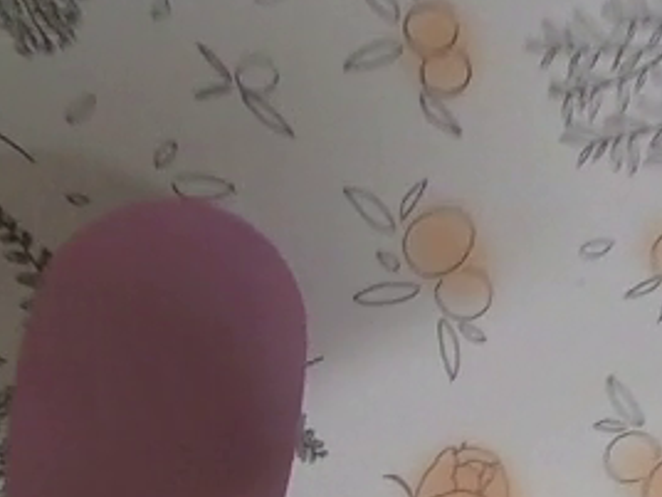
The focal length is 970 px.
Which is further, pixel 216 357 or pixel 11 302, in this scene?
pixel 11 302

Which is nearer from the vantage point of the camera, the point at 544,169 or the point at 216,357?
the point at 216,357

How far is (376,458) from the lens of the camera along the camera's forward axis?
16.3 cm

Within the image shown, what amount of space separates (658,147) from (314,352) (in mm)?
72

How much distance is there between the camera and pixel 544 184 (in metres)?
0.170

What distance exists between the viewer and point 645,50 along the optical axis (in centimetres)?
17.4

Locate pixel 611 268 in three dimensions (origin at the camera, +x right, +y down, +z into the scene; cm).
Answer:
(5.0, 0.4, 17.0)

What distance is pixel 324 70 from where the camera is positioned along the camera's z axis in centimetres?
16.6

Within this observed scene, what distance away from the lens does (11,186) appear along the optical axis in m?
0.158

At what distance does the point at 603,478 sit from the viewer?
167 millimetres

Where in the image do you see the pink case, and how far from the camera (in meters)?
(154, 406), 0.133 meters

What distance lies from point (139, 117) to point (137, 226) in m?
0.032

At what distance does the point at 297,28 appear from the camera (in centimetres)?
16.6

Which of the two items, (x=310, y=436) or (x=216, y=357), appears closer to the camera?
(x=216, y=357)

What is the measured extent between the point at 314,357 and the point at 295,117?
0.134 ft

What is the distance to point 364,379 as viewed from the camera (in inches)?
6.43

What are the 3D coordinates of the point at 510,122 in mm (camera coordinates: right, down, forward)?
(32, -22, 170)
